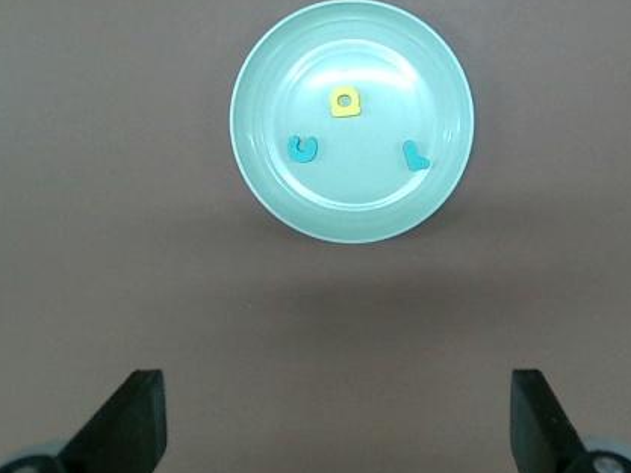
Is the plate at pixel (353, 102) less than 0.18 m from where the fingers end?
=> no
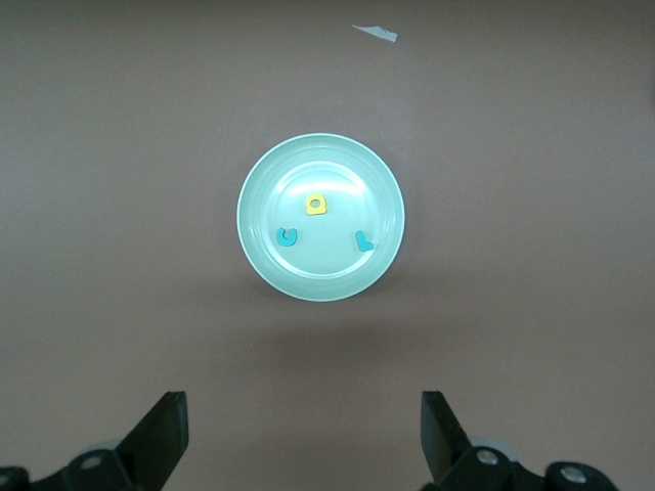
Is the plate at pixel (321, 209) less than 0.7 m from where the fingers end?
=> yes
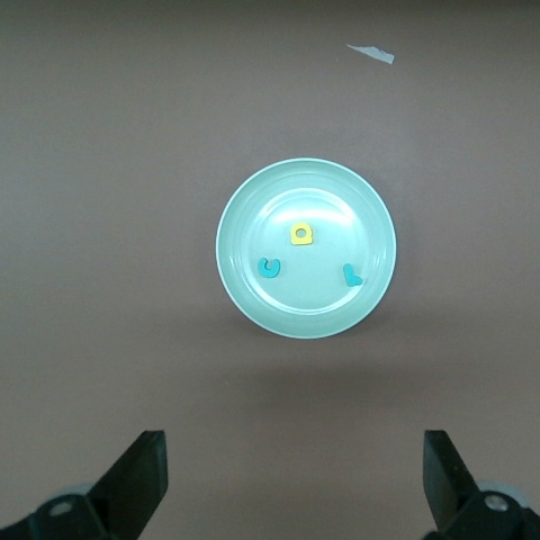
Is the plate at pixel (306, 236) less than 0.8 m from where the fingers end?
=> yes
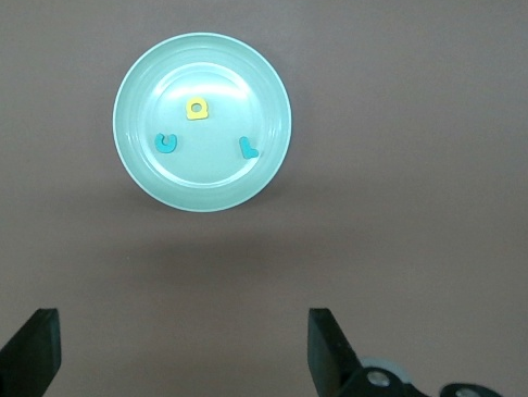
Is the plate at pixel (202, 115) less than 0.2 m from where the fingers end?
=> no
